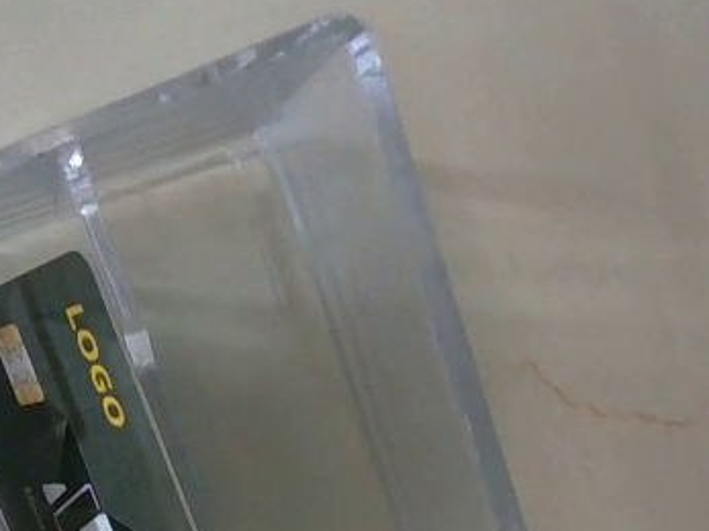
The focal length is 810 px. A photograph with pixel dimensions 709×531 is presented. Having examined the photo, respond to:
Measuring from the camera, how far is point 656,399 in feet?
0.47

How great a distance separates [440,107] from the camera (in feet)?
0.47

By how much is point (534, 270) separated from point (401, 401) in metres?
0.03

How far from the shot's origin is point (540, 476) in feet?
0.47

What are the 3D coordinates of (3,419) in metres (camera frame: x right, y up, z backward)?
(-0.048, -0.021, -0.107)

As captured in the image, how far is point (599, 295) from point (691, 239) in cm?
1.9

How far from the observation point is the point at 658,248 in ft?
0.47

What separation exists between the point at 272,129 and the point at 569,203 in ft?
0.17

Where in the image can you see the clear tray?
[397, 207]

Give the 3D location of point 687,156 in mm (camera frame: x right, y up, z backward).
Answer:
(58, 19, -142)

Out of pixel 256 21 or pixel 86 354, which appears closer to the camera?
pixel 86 354

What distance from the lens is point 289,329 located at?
0.470 ft

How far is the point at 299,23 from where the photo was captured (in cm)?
14.1

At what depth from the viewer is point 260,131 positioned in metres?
0.14

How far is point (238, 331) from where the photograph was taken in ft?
0.47

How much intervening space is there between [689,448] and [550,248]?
0.148ft

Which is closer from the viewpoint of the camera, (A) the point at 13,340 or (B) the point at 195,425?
(A) the point at 13,340

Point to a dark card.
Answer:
(70,452)
